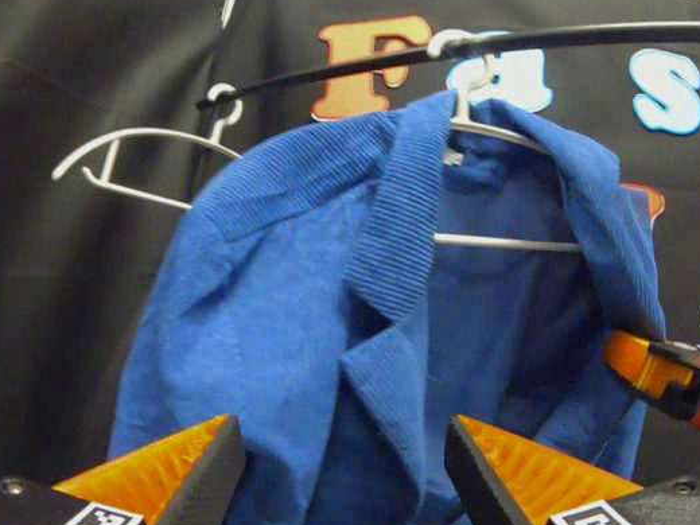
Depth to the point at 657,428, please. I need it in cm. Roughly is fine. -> 73
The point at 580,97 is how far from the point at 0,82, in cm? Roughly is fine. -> 109
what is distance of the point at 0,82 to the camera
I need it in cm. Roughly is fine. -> 47
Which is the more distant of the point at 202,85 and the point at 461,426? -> point at 202,85
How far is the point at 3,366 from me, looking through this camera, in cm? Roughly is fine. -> 58
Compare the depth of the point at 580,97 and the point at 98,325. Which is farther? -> point at 98,325
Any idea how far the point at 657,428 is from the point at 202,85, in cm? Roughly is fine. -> 152
